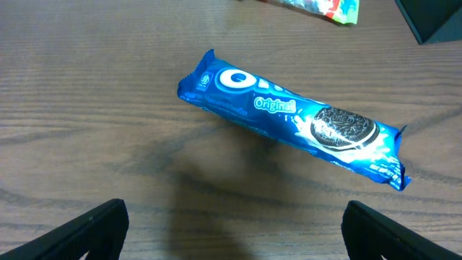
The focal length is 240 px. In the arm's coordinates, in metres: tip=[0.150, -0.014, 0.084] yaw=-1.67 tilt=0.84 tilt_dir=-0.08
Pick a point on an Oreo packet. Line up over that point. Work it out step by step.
Oreo packet: at (355, 141)
Spot straight below the gripper: (233, 219)
Gap right in the picture ~ 0.086 m
Gap up in the picture ~ 0.051 m
Picture right, in the arm's axes = (cos(yaw), sin(yaw)) = (cos(-1.67), sin(-1.67)) = (-0.099, -0.995)
Picture up, in the arm's axes = (-sin(yaw), cos(yaw)) = (0.995, -0.099)
Move = gap right * picture right + gap up * picture up = 0.086 * (-0.099, -0.995) + 0.051 * (0.995, -0.099) = (0.042, -0.091) m
New position = tip + move = (0.150, -0.014) + (0.042, -0.091) = (0.192, -0.105) m
Distance to move = sqrt(0.042**2 + (-0.091)**2) = 0.100 m
Lined up to begin with (within 0.02 m)? 0.100 >= 0.02, so no
